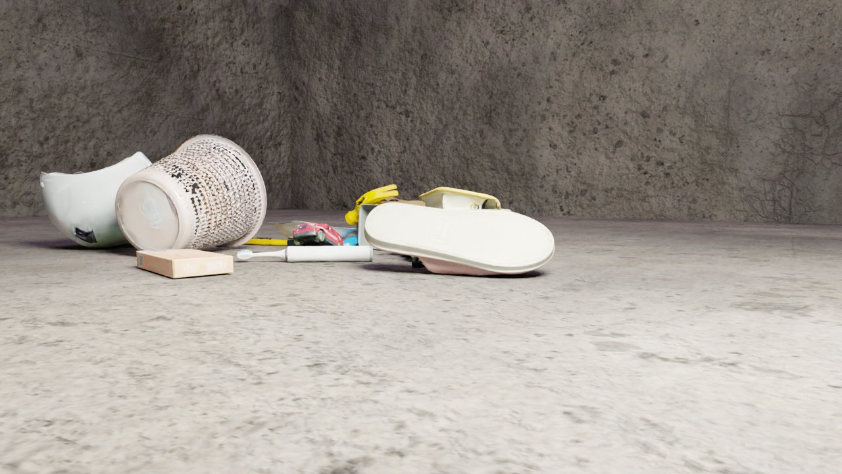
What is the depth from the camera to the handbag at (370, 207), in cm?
162.3
